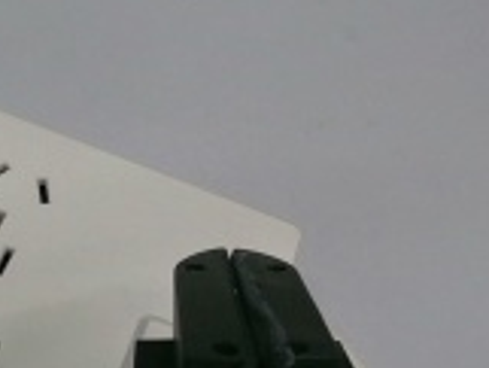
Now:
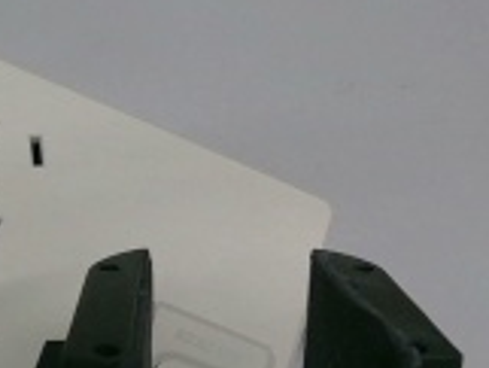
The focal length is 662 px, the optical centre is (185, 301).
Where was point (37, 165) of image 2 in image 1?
[45, 203]
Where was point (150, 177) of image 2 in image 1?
[141, 211]
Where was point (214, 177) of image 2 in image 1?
[196, 209]
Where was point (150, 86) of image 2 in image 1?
[142, 132]
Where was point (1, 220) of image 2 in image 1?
[15, 250]
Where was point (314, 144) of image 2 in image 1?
[288, 177]
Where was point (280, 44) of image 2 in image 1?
[257, 91]
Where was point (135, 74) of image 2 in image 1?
[128, 122]
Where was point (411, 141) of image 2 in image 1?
[376, 172]
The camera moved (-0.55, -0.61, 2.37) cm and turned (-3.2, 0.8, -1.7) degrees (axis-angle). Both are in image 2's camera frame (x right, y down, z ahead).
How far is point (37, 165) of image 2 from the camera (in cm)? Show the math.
In image 1: (45, 203)
Lens distortion: small
With the camera's turn undone = (45, 203) rotated by (3.2, -0.8, 1.7) degrees = (37, 160)
Parallax in y = 160 - 165 = -5 px, too small to triangulate
Estimated depth: about 14.9 cm
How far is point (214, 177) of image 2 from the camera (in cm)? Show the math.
In image 1: (196, 209)
Lens distortion: small
With the camera's turn undone = (196, 209) rotated by (3.2, -0.8, 1.7) degrees = (190, 171)
Parallax in x = 190 - 214 = -24 px
Pixels from centre = 190 - 185 = 5 px
Depth = (focal length * move right - pixels from centre * move ahead) / parallax = (662 * (-0.55) - 5 * 2.37) / (-24) = (-364.1 - 11.85) / (-24) = -375.95 / (-24) = 15.7 cm
